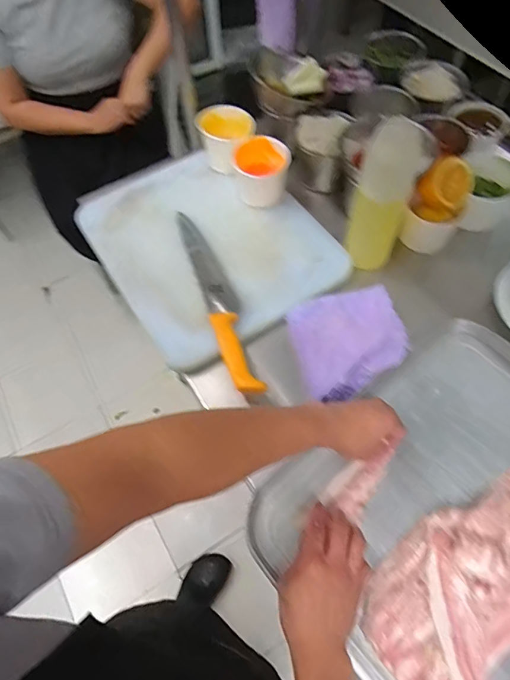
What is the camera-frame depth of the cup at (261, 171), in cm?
74.7
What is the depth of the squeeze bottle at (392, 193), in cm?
61.8
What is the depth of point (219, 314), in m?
0.651
